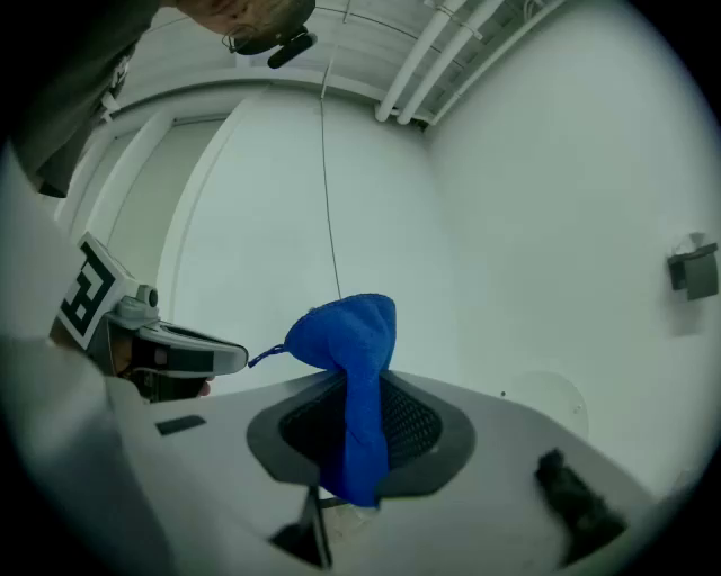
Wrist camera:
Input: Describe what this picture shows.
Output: A wide-angle view from a gripper shows a blue cloth held in front of white walls, with pipes overhead and part of a person and a handheld device on the left.
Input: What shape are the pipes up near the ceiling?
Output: Long and cylindrical
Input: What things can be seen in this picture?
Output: Blue cloth, gripper, handheld device with a black-and-white marker, white walls, ceiling pipes, toilet paper holder, part of a person
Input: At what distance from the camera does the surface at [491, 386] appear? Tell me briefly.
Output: 654 mm.
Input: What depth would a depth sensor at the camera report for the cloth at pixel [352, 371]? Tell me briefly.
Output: 98 mm or so.
